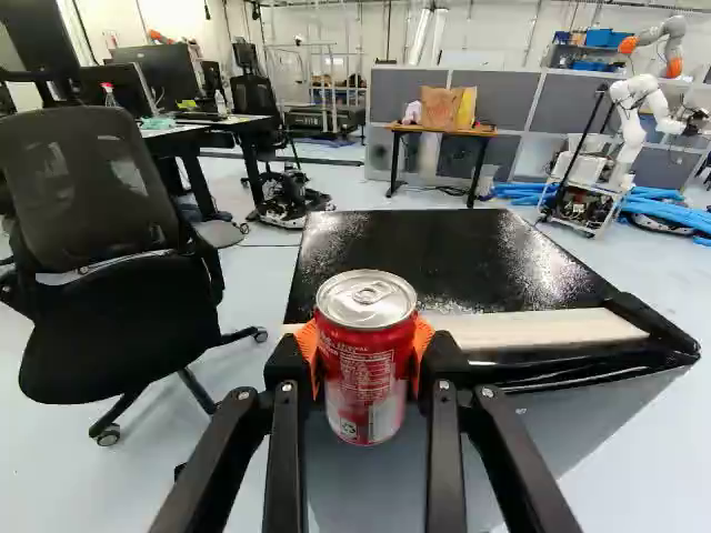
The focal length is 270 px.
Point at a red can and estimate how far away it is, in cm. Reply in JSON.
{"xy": [367, 313], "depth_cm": 14.1}
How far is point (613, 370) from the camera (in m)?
0.29
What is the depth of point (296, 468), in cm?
9.2
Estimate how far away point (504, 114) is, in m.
2.64
